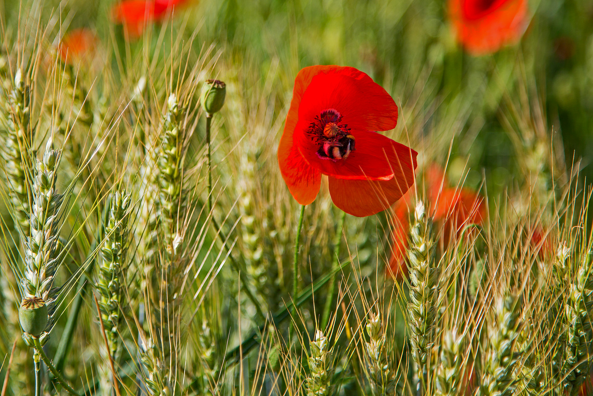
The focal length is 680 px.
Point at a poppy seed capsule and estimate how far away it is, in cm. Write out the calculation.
Location: (33, 316)
Edges: (31, 297), (35, 336)
Apparent size = sqrt((35 - 31)^2 + (336 - 297)^2) = 39 px
Real size ≈ 1.6 cm
Distance from the camera = focal length * real size / apparent size = 680 * 1.6 / 39 = 27.9 cm
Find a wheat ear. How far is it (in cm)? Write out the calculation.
Location: (421, 294)
Edges: (421, 203), (421, 393)
Apparent size = 393 - 203 = 190 px
Real size ≈ 8.6 cm
Distance from the camera = focal length * real size / apparent size = 680 * 8.6 / 190 = 30.8 cm
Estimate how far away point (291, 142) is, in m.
0.327
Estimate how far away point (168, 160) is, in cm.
33.5
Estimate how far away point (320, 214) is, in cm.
42.8
